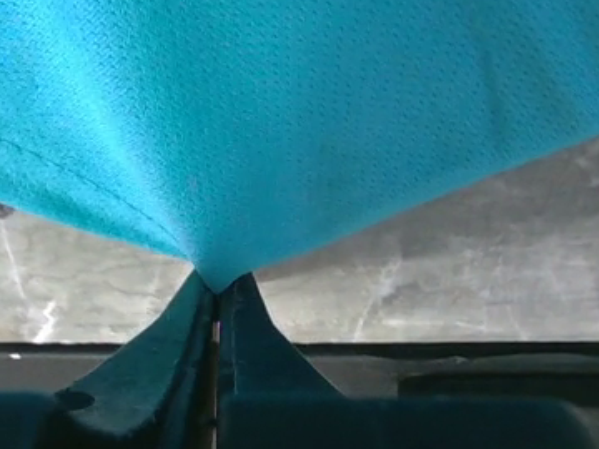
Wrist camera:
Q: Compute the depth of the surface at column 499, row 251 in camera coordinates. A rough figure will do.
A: 0.14m
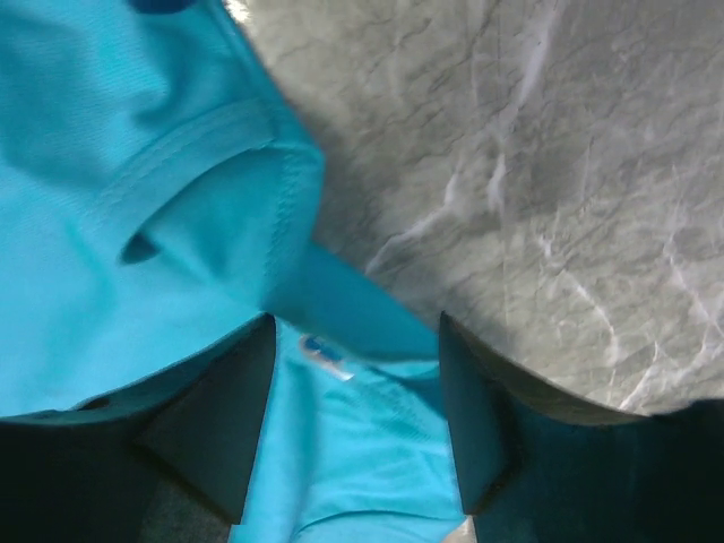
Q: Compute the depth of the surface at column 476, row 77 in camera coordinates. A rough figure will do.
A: 0.14m
